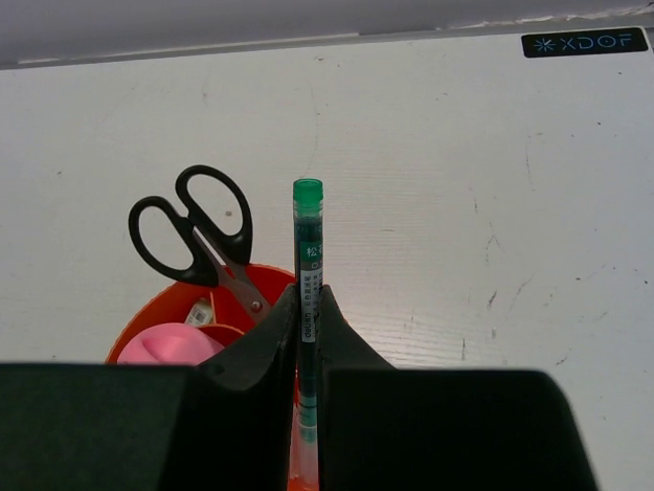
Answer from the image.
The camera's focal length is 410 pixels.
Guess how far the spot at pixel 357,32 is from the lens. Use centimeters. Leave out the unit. 48.4
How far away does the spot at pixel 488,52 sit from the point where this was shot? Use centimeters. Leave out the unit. 41.6
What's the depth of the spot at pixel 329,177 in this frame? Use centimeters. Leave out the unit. 37.6
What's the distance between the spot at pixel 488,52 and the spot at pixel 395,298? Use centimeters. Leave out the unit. 28.1
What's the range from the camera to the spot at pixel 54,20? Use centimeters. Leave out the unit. 50.9
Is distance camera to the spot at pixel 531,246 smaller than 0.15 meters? No.
